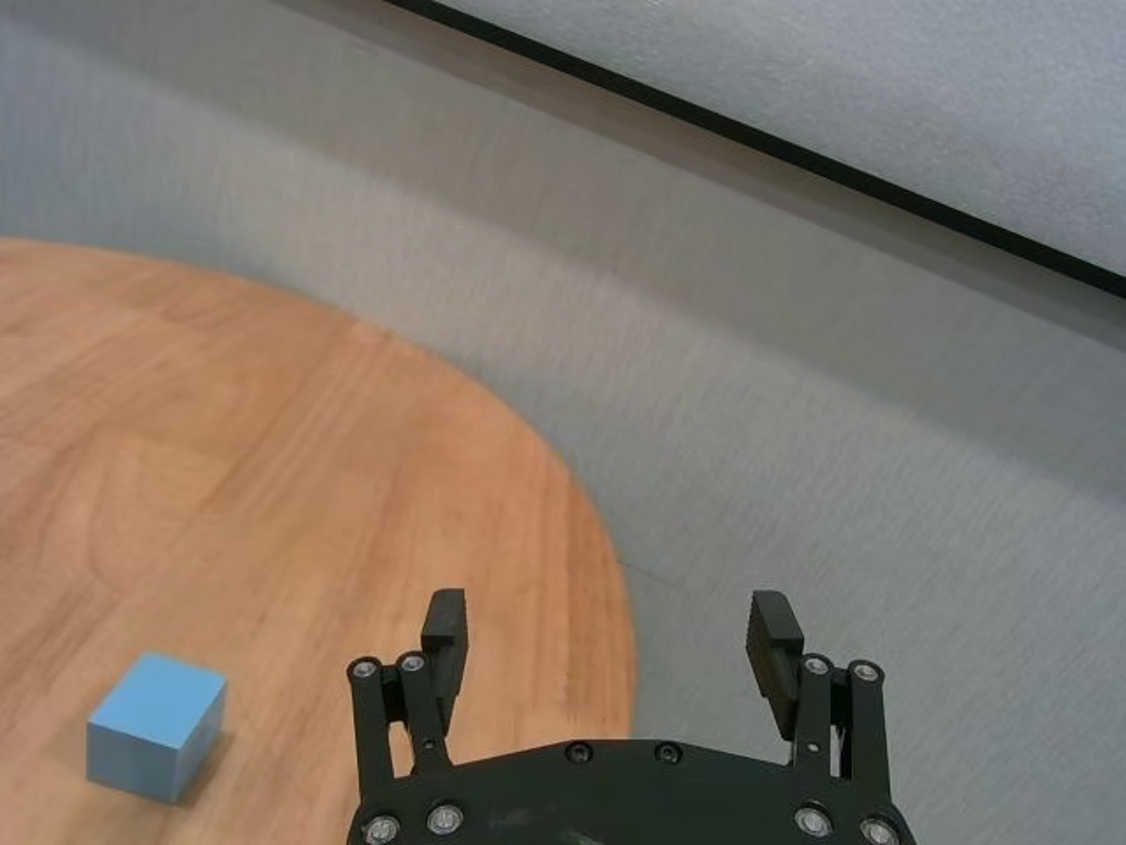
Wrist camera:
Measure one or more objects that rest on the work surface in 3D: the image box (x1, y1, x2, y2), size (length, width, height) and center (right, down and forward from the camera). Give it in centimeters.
- blue cube: [86, 653, 227, 803], [3.2, 2.8, 3.1], [-13.2, 10.2, 22.6] cm

